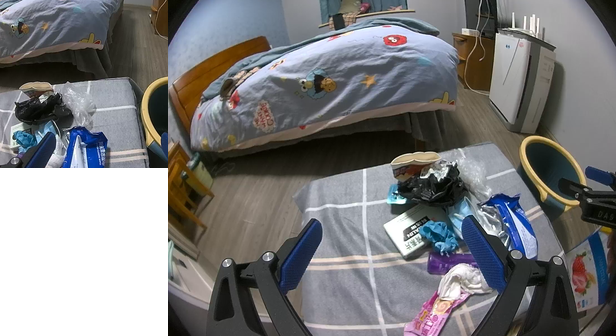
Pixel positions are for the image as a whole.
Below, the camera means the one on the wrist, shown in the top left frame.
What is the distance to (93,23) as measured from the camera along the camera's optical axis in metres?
0.425

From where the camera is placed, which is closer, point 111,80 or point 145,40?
point 111,80

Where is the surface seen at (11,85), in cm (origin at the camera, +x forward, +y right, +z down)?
(88.3, -56.0, -0.6)

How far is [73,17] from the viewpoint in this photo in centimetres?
44.1

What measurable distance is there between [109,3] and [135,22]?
1.366 metres

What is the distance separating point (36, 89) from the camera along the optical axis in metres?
0.338

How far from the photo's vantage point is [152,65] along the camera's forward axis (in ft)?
2.597

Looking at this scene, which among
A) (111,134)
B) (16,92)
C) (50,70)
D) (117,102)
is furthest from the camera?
(50,70)

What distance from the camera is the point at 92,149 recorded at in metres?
0.221

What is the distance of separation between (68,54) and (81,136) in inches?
17.70

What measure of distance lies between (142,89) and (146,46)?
54.6cm

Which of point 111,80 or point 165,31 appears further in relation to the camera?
point 165,31

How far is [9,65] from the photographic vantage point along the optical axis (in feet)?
2.761

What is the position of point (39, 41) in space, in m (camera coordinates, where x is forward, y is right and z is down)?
(0.569, -0.216, -0.200)

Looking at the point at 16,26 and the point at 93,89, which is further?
the point at 16,26

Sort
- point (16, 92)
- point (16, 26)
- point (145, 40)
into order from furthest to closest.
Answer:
point (145, 40) → point (16, 26) → point (16, 92)

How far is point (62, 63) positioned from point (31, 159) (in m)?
0.889

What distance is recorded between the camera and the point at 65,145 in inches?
10.85

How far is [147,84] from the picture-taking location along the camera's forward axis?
26.60 inches

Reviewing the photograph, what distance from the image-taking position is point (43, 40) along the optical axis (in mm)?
552

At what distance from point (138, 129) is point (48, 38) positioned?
0.495m

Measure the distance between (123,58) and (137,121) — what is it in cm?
68.0

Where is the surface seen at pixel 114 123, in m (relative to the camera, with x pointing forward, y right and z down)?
(0.289, 0.070, 0.093)
